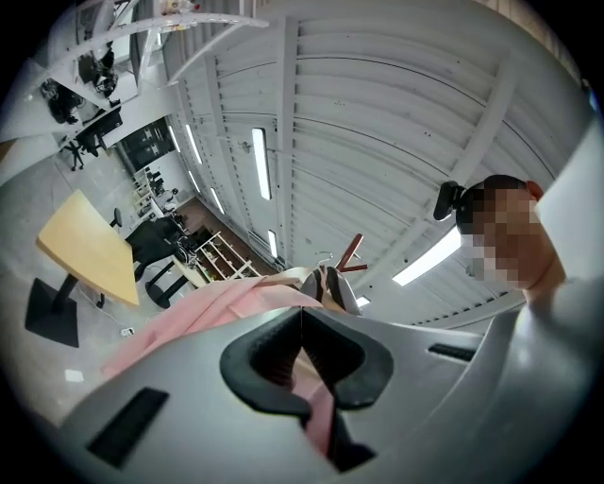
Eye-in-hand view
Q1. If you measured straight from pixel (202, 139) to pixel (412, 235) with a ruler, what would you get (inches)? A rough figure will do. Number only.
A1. 198

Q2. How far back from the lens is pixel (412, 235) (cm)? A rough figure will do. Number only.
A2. 137

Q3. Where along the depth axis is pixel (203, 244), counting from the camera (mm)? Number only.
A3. 4385

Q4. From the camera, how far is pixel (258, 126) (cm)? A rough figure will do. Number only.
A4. 191

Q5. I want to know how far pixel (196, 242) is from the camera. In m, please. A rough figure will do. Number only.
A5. 4.48

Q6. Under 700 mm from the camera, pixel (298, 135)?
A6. No.

